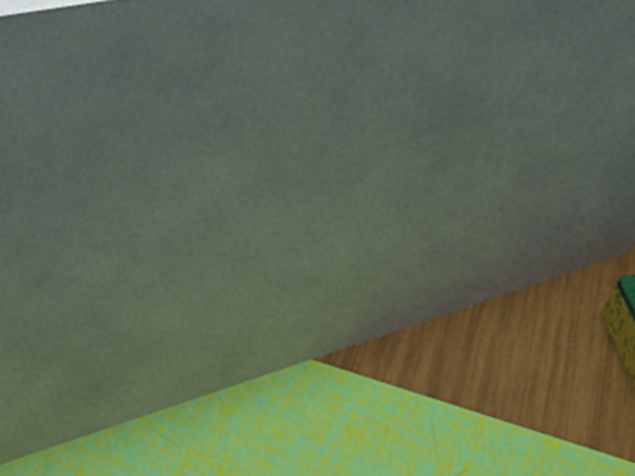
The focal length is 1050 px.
* **3D dist pixel <162, 408> to pixel <256, 320> (cm):** 5.9
* **pixel <391, 260> camera distance (cm):** 45.4
* **pixel <556, 173> to pixel <391, 260> dist (cm):** 8.4
* **real distance pixel <2, 171> to pixel <313, 340> (cm):** 19.3
